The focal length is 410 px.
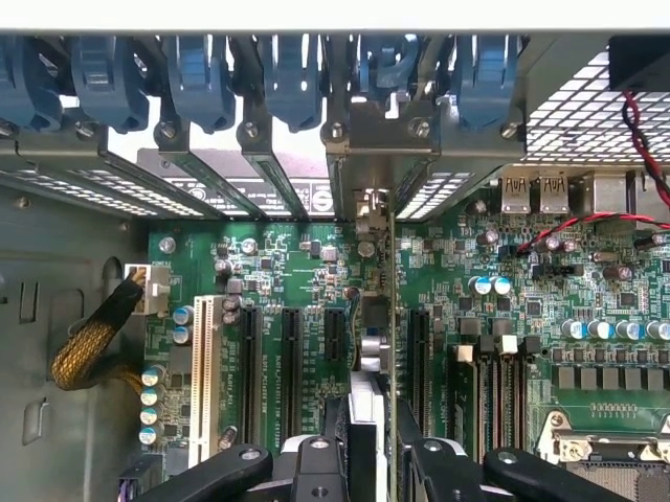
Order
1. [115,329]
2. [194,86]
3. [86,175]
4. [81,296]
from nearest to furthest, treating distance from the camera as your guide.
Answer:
[194,86] < [86,175] < [115,329] < [81,296]

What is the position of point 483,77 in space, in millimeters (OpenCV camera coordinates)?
(30, -36, 83)

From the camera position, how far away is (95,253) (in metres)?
0.180

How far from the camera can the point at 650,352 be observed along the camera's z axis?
200 millimetres

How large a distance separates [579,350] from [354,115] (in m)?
0.175

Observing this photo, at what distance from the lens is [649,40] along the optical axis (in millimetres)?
70

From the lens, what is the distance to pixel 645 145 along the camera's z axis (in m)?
0.092

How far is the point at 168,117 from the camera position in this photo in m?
0.099

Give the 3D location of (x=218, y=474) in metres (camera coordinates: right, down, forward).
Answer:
(-0.026, 0.048, 0.090)

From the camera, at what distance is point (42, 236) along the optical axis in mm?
148

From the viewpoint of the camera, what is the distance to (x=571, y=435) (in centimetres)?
19.4

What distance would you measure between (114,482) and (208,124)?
7.24 inches

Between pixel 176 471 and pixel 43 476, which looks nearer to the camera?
pixel 43 476

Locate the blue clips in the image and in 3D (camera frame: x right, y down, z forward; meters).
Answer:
(293, 72), at (-0.008, -0.038, 0.085)

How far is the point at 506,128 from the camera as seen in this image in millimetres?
96

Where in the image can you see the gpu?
(388, 314)

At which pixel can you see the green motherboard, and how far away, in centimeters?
(304, 261), 20.8 centimeters

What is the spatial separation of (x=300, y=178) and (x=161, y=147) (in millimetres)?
115

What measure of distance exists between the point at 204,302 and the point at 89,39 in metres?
0.129

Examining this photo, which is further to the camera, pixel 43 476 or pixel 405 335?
pixel 405 335
